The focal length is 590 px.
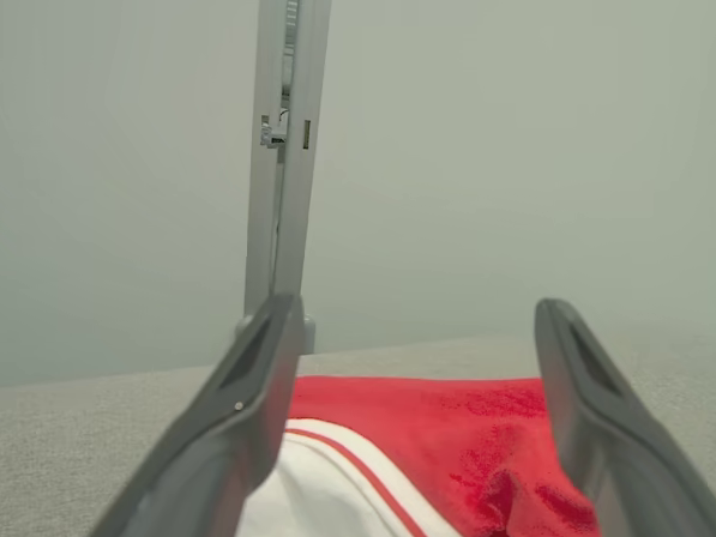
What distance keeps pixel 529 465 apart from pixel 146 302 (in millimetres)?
627

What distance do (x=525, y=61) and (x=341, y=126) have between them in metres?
0.27

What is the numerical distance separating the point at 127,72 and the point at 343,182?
272mm

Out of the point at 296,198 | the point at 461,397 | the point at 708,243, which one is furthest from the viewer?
the point at 708,243

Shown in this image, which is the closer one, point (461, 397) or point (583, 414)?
point (583, 414)

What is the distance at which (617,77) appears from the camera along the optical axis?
0.83m

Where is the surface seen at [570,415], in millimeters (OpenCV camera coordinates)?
(31, 22, 83)

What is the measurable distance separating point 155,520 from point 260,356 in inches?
1.19

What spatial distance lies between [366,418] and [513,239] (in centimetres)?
67.7

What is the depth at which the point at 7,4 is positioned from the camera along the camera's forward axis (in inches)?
22.64

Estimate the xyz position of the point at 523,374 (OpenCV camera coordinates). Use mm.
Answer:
(136, 87, 467)

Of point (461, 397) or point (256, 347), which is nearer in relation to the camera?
point (256, 347)

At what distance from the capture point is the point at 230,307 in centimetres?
77.1

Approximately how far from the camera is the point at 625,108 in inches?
33.56

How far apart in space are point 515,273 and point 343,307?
0.28 meters

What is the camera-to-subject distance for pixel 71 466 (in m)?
0.32

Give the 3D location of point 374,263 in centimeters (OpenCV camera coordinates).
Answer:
(2.5, -0.7, 81.5)

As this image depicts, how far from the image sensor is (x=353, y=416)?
258 mm

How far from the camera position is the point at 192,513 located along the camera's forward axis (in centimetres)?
6.7

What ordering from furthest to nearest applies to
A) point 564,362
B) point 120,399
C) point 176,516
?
1. point 120,399
2. point 564,362
3. point 176,516

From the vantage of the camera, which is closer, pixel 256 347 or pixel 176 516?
pixel 176 516

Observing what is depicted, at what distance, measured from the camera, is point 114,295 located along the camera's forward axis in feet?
2.35

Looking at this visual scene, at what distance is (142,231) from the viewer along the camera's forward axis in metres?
0.70
